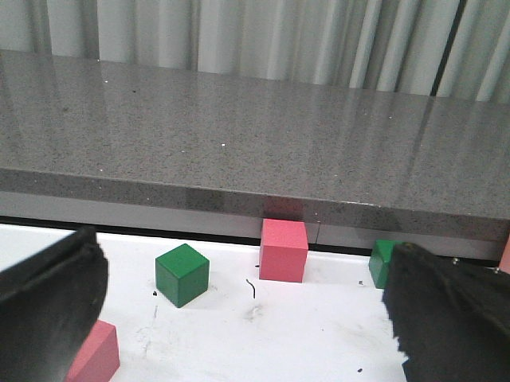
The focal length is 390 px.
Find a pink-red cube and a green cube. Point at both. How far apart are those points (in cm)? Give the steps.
Pink-red cube: at (284, 243), depth ≈ 50.9 cm
Green cube: at (181, 268), depth ≈ 46.7 cm
Offset across the image ≈ 12.8 cm
Depth offset = 50.9 - 46.7 = 4.2 cm
Straight-line distance = √(offset across the image² + depth offset²) = √(12.8² + 4.2²) = 13.5 cm
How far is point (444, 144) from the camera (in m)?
0.784
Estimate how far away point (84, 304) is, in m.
0.085
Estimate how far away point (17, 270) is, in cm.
6.9
